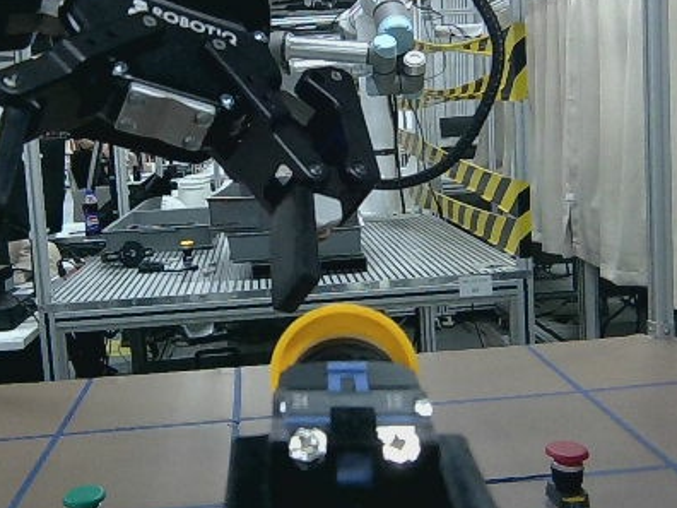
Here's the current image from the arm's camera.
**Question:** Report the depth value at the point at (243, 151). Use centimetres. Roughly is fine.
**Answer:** 27 cm.

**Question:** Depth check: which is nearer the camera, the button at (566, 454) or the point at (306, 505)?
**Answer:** The point at (306, 505).

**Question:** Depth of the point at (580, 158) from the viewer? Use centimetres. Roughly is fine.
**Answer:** 317 cm.

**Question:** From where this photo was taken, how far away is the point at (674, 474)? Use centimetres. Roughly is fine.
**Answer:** 89 cm.

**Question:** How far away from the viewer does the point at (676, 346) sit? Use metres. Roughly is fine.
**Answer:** 1.32 m.

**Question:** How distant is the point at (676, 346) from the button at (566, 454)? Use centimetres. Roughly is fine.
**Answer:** 64 cm.

